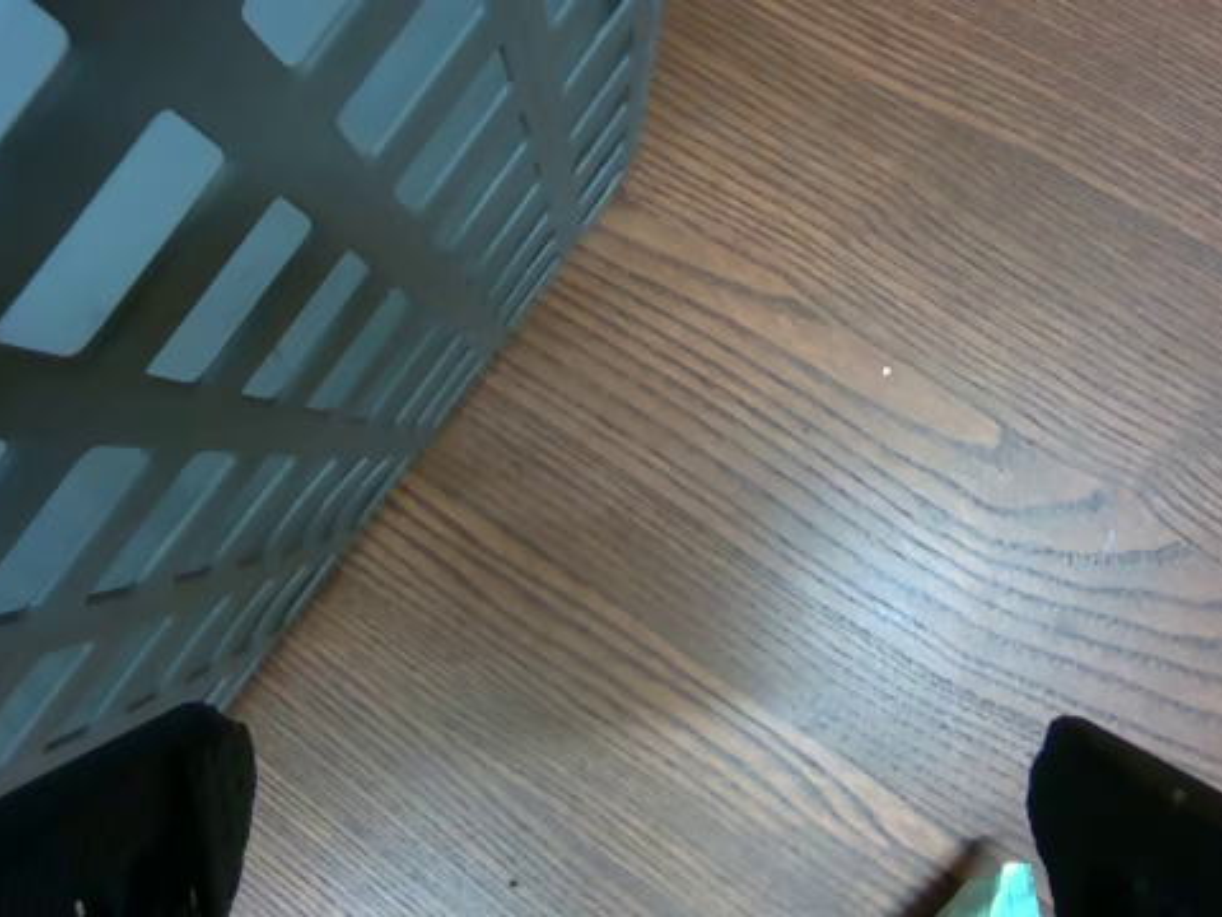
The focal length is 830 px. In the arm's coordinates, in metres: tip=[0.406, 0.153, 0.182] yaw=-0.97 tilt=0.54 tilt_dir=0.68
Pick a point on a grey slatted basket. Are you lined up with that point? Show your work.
Grey slatted basket: at (202, 217)
Spot straight below the gripper: (654, 606)
Gap right in the image ≈ -0.054 m
Gap up in the image ≈ 0.063 m
Image right, in the arm's axes = (cos(yaw), sin(yaw)) = (cos(-0.97), sin(-0.97)) = (0.565, -0.825)
Image up, in the arm's axes = (-sin(yaw), cos(yaw)) = (0.825, 0.565)
Move = gap right × image right + gap up × image up = -0.054 × (0.565, -0.825) + 0.063 × (0.825, 0.565) = (0.021, 0.080) m
New position = tip + move = (0.406, 0.153) + (0.021, 0.080) = (0.427, 0.233) m
Distance to move = √(0.021² + 0.080²) = 0.083 m
Lined up (within 0.02 m)? 0.083 ≥ 0.02, so no
